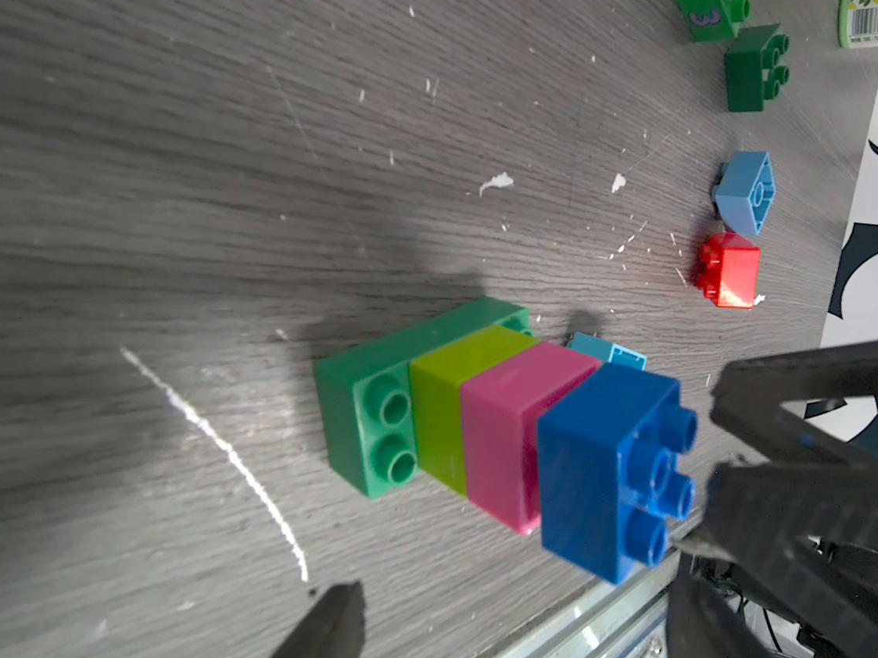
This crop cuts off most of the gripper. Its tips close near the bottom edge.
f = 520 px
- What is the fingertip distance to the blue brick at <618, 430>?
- 0.037 m
